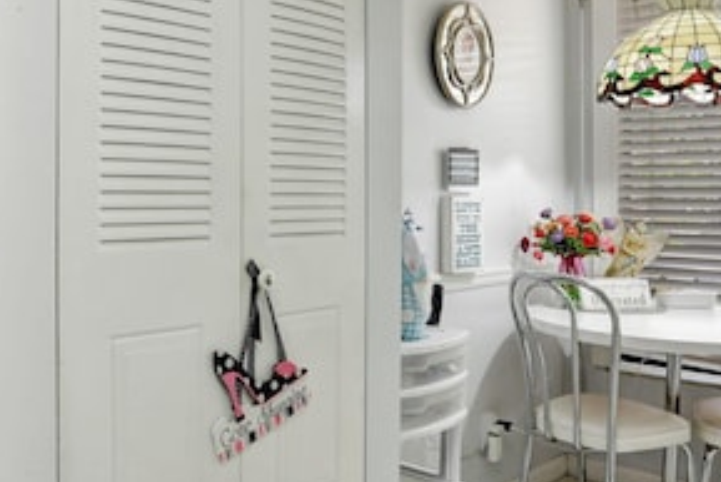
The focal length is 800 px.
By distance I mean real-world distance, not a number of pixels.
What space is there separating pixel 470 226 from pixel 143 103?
80.4 inches

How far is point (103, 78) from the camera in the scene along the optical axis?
4.35ft

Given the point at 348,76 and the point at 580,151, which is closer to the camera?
the point at 348,76

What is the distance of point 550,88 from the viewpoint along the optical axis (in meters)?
3.88

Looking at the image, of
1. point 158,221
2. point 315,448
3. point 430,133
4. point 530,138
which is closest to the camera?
point 158,221

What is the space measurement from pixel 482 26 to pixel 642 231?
1.06 meters

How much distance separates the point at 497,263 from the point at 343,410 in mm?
1702

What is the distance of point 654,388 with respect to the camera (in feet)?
12.7

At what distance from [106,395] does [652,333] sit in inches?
83.0

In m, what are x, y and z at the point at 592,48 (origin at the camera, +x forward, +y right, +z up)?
(3.91, 1.03, 0.89)

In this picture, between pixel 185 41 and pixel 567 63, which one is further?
pixel 567 63

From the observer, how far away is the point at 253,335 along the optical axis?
164cm

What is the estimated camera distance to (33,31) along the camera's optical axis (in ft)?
3.94

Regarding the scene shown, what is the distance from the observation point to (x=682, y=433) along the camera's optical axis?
10.3 ft

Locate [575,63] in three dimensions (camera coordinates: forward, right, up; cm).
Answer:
(397, 97, 84)

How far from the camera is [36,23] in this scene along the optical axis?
1.21 metres

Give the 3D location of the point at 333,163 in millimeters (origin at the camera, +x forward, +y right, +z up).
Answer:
(1874, -70, 181)

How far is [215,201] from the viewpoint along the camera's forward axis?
5.11 feet

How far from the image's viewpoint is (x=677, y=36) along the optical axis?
294cm

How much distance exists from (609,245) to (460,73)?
0.92m

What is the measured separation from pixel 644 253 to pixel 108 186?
8.73 ft

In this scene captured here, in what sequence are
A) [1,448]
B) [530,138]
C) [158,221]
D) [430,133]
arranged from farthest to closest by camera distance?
[530,138], [430,133], [158,221], [1,448]

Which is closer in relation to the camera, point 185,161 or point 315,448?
point 185,161
